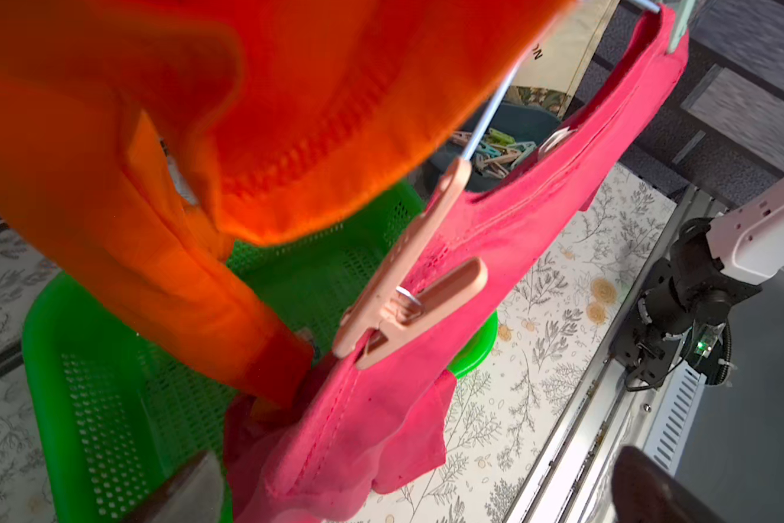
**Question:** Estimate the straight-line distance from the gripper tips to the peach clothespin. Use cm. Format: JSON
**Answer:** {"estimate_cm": 5.3}

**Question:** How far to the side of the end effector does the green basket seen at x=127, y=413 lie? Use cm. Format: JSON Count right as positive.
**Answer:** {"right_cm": -26.7}

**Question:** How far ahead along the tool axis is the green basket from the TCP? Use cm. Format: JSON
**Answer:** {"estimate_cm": 20.3}

